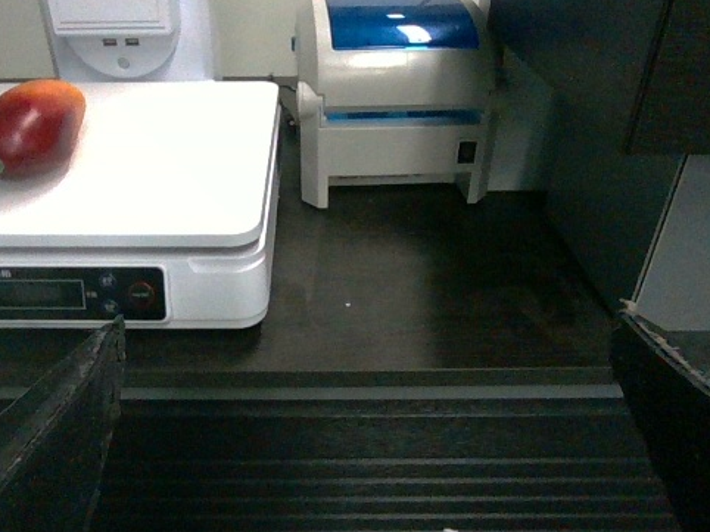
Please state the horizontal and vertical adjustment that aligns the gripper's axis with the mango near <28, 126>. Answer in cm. 19.4 centimetres left, 8.0 centimetres down.
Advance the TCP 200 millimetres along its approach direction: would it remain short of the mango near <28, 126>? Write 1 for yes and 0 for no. 1
